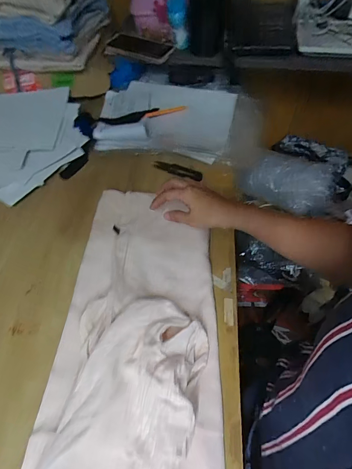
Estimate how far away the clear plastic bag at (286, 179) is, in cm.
80.8
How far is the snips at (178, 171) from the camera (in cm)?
56.5
